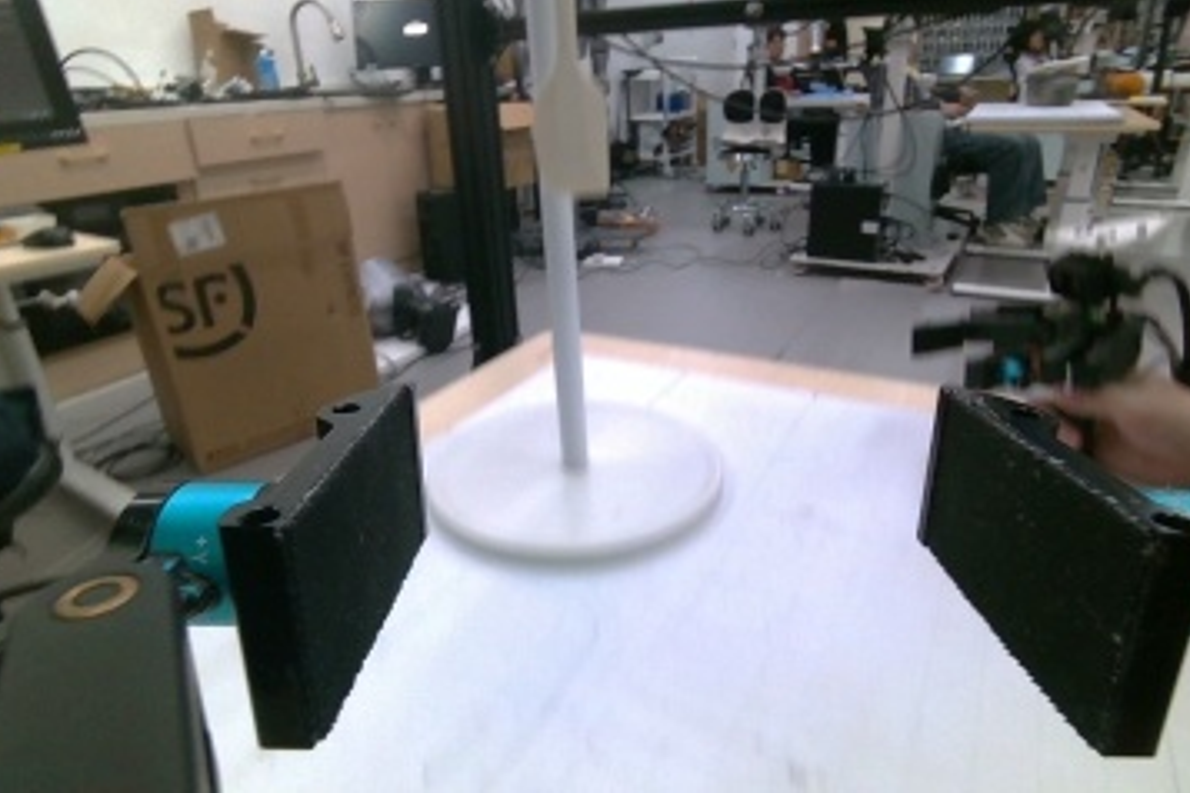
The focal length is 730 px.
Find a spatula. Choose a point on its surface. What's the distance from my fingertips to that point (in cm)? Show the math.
Where the fingertips would meet: pixel (665, 441), depth ≈ 11.4 cm
Spatula: pixel (571, 111), depth ≈ 41.1 cm
Ahead = object depth − fingertip depth = 41.1 − 11.4 = 29.7 cm
Right of the fingertips ≈ -2.8 cm
Down from the fingertips ≈ -16.8 cm
Straight-line distance = √(ahead² + right² + down²) = √(29.7² + (-2.8)² + (-16.8)²) = 34.2 cm
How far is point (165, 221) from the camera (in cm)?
162.4
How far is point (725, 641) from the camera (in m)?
0.372
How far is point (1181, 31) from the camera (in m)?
4.371
